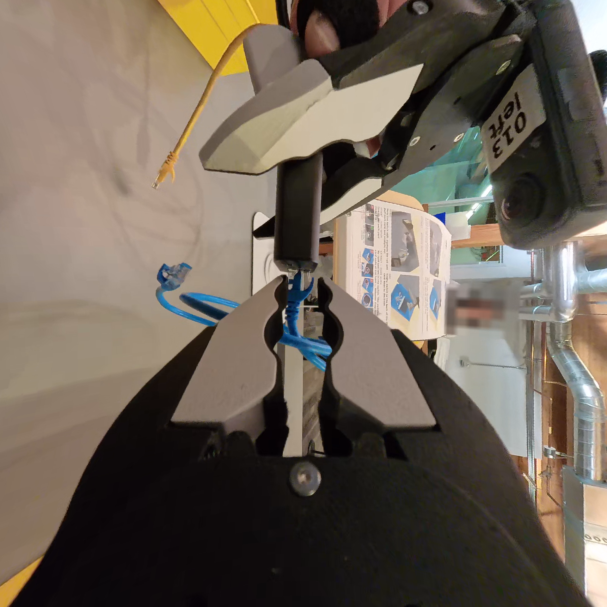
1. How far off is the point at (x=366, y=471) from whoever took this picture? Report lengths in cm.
Around 5.1 centimetres.
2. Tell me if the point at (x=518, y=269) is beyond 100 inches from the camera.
Yes.
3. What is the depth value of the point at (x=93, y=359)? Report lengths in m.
Around 0.227 metres.
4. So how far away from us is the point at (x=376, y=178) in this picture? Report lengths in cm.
Around 16.0 centimetres.
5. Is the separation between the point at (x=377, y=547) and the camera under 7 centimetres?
Yes.
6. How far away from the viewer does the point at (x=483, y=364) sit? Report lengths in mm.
Around 4109 millimetres.
